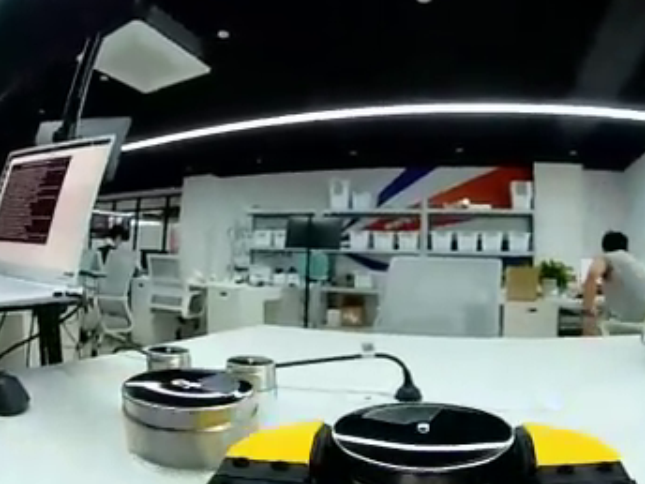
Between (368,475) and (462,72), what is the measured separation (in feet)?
12.039

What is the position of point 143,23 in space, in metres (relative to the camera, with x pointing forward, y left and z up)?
(2.391, 1.427, 1.554)

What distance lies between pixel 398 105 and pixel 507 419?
144.08 inches

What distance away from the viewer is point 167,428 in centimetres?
11.8

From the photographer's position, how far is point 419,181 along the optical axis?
17.177 feet

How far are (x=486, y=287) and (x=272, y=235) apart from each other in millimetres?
4102

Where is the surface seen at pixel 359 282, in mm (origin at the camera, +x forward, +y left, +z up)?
(5370, -493, -548)

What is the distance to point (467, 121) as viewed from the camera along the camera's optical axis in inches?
171.65

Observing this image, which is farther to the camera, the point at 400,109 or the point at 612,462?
the point at 400,109

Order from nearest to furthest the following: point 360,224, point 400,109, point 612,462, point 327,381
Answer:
point 612,462, point 327,381, point 400,109, point 360,224

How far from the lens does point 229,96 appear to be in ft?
12.962

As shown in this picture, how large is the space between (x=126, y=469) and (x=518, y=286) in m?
2.902

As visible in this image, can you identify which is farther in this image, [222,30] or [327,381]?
[222,30]

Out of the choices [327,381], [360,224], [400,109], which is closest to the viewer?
[327,381]

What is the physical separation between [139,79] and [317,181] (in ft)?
9.551

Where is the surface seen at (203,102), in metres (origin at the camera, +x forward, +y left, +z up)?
(4.053, 1.376, 1.498)

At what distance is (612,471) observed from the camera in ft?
0.190

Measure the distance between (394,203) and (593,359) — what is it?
4739mm

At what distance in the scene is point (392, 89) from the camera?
3621 millimetres

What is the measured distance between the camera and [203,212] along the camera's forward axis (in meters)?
5.582

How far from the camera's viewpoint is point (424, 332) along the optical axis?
1.456m

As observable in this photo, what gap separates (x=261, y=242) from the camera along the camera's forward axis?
5.285 m
